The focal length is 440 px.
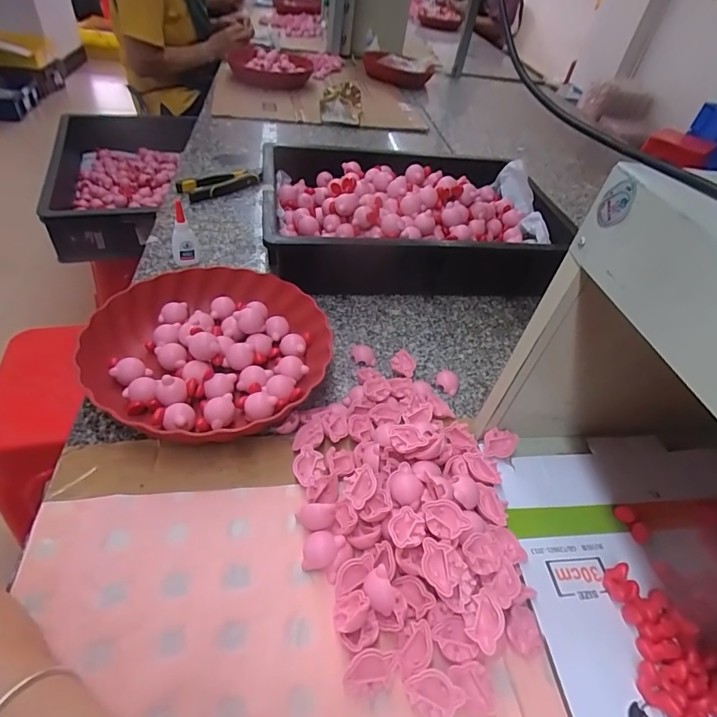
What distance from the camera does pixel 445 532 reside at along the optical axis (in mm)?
334

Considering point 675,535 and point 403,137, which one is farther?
point 403,137

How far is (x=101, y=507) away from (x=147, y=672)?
0.424 feet

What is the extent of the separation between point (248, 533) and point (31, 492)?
1.822ft

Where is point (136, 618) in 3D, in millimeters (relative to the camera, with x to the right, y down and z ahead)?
(-154, 180, 306)

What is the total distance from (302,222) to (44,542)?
447 millimetres

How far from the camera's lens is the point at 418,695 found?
0.29 metres

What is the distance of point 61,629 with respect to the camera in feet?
0.97

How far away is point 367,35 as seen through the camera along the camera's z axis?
4.375 feet

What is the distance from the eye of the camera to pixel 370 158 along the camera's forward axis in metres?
0.73

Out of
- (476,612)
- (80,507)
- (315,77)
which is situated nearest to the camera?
(476,612)

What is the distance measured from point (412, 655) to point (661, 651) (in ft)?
0.58

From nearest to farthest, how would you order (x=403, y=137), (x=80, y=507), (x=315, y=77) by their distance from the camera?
(x=80, y=507), (x=403, y=137), (x=315, y=77)

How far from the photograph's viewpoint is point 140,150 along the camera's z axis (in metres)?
1.21

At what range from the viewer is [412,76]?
1.29 meters

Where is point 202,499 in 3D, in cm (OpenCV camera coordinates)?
(-13.1, 11.9, 37.1)

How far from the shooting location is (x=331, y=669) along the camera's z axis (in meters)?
0.30

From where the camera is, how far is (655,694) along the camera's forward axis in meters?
0.30

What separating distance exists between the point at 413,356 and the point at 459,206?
23.8cm

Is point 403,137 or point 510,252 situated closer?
point 510,252

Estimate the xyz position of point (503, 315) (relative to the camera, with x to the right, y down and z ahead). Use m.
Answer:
(0.202, -0.061, 0.615)

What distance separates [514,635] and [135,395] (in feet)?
1.23

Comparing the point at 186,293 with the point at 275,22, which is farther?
the point at 275,22
